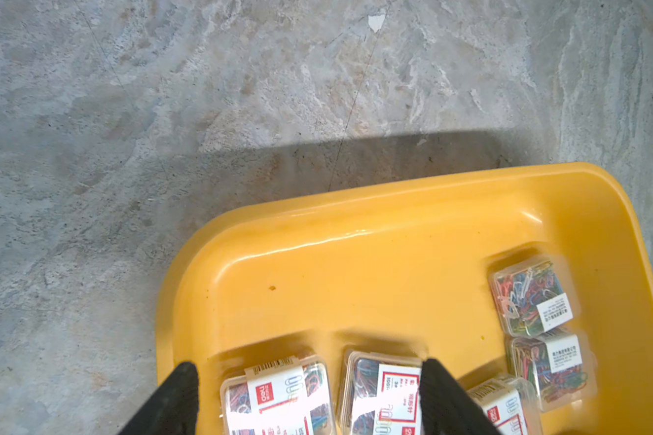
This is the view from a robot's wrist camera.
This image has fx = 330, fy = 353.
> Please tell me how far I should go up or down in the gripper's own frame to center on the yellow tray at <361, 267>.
It's 8.0cm down.
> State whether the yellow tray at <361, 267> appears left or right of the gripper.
Right for the yellow tray at <361, 267>.
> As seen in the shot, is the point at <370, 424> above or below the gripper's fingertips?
In the shot, the point at <370, 424> is below the gripper's fingertips.
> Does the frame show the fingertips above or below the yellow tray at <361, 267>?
In the frame, the fingertips are below the yellow tray at <361, 267>.
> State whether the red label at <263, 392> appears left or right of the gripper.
Left for the red label at <263, 392>.
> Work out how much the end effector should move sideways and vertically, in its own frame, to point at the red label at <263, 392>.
You'd move 2.7cm left and 10.6cm down.
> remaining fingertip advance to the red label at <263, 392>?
Close to 6.3cm.
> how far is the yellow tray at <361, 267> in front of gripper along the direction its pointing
Still 13.7cm.
